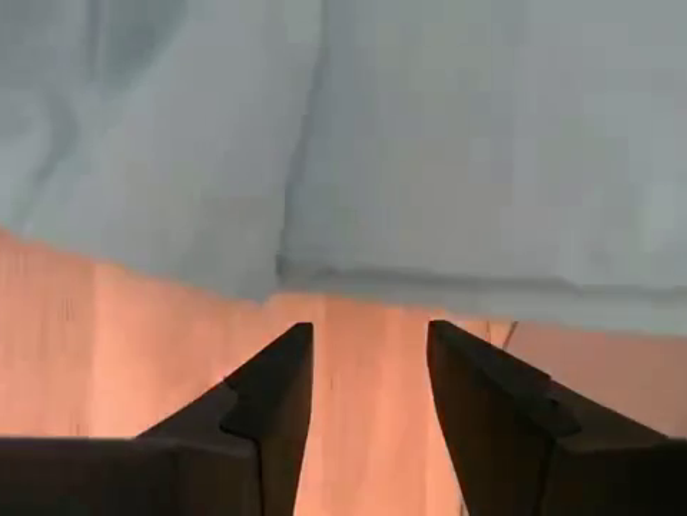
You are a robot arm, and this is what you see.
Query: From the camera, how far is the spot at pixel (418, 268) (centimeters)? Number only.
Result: 18.9
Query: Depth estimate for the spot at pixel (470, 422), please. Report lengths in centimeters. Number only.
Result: 8.2
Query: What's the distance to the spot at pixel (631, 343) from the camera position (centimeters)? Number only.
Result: 20.4
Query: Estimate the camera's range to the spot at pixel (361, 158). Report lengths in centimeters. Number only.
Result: 18.6
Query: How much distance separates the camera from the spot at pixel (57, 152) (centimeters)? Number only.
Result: 16.8
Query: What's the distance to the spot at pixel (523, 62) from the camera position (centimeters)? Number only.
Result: 19.8
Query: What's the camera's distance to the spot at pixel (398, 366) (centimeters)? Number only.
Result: 18.7
